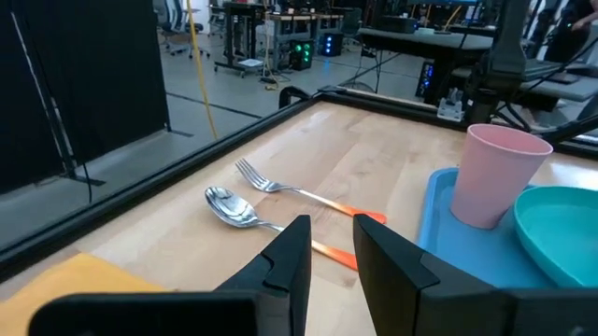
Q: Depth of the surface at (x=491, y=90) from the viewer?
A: 63 cm
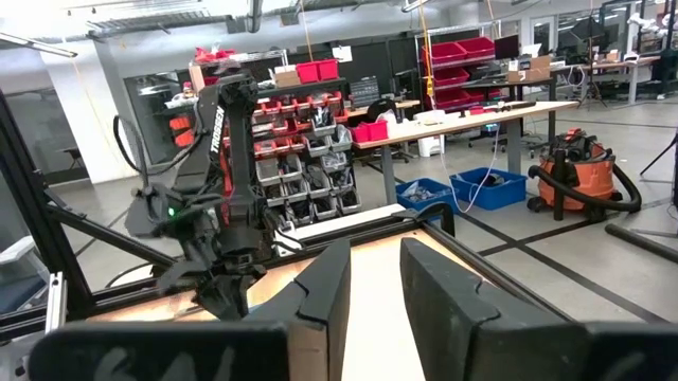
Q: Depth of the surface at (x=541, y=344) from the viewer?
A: 4 cm
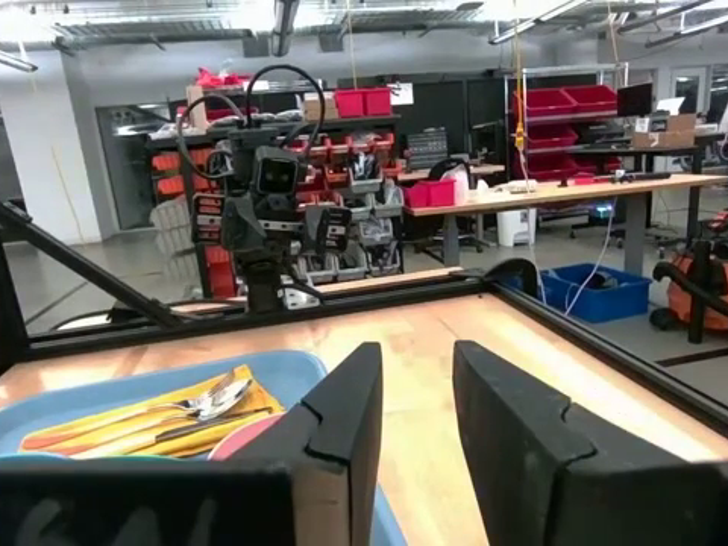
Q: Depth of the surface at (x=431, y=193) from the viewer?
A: 238 cm
